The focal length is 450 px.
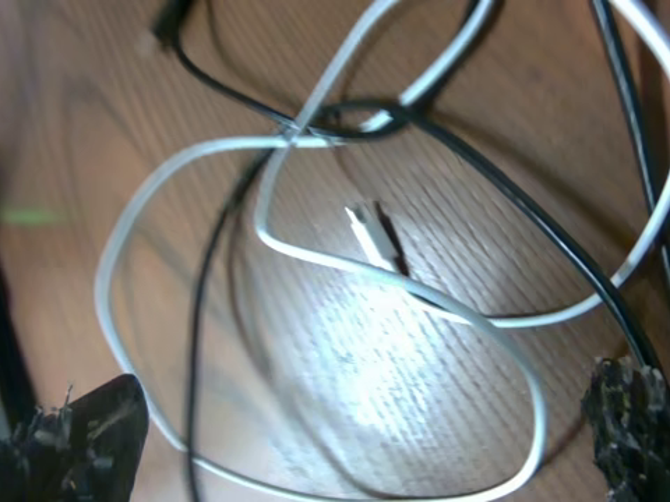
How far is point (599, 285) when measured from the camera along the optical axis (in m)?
0.12

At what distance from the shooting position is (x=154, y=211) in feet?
0.82

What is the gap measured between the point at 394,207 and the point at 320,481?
118 millimetres

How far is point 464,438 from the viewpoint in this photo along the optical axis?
0.15 metres

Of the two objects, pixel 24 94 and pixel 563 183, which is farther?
pixel 24 94

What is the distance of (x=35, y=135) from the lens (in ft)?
1.07

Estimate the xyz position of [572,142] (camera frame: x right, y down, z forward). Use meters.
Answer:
(0.072, -0.033, 0.134)

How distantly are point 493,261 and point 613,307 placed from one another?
0.04 m

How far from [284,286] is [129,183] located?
0.417ft

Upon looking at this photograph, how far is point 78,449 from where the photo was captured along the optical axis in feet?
0.25

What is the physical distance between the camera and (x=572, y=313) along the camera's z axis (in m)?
0.13

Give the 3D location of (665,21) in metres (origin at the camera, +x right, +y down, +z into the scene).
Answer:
(0.092, -0.064, 0.120)

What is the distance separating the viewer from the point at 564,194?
13.5 centimetres

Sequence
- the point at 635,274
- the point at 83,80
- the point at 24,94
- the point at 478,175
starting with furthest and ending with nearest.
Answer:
the point at 24,94 → the point at 83,80 → the point at 478,175 → the point at 635,274

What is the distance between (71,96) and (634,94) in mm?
315

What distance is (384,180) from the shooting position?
0.17m

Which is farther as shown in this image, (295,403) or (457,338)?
(295,403)
